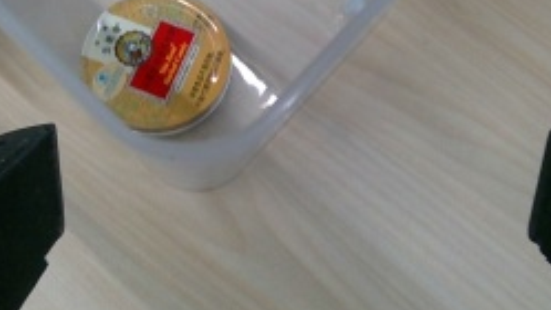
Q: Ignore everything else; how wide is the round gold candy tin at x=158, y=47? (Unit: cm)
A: 7.3 cm
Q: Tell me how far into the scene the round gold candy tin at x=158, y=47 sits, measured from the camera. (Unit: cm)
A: 23.5 cm
